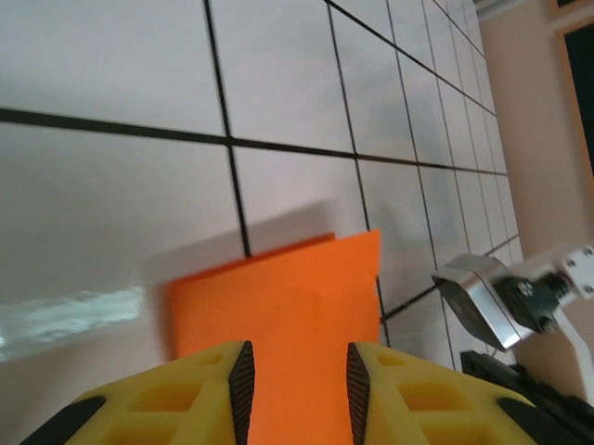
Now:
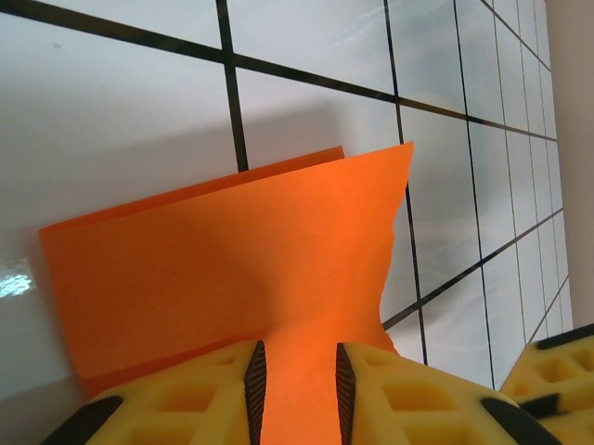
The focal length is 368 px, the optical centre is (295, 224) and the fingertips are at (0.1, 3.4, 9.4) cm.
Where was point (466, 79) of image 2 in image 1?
[414, 132]
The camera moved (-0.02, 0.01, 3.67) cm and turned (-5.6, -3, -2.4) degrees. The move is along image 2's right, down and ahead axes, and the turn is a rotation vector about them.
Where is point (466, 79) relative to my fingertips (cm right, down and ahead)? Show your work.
Same point in image 1: (414, 132)
Lens distortion: small
With the camera's turn undone = (414, 132) rotated by (5.6, 3, 2.4) degrees = (444, 96)
Disparity in x = 444 − 466 = -22 px
Pixels from centre = 444 − 295 = 149 px
Depth = (focal length × move right − pixels from centre × move ahead) ÷ disparity = (368 × (-0.02) − 149 × 3.67) ÷ (-22) = (-7.36 − 546.83) ÷ (-22) = -554.19 ÷ (-22) = 25.2 cm
Right of the camera ≈ 11.8 cm
Down from the camera ≈ -10.1 cm
From the fingertips = (right, down, depth) − fingertips = (11.8, -10.1, 25.2) − (0.1, 3.4, 9.4) = (11.7, -13.5, 15.8) cm
If I closed now, would that point be between the fingertips? no
